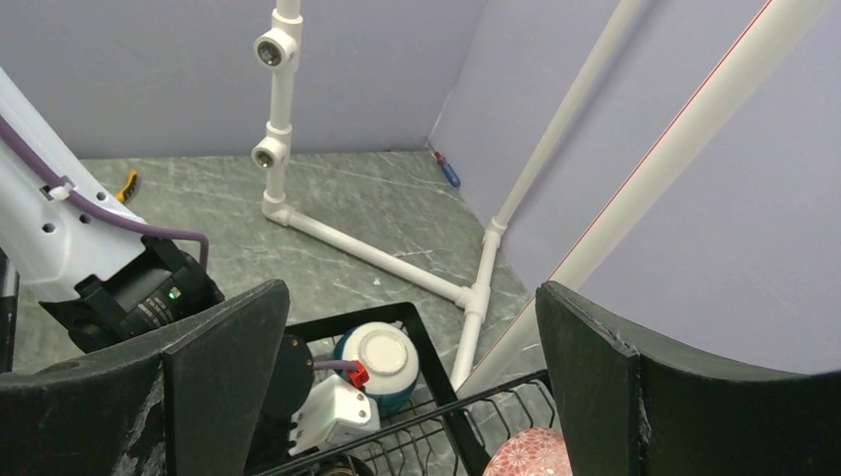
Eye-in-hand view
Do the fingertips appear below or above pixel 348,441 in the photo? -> above
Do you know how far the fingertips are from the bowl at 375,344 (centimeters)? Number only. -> 38.0
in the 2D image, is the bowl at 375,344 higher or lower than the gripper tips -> lower
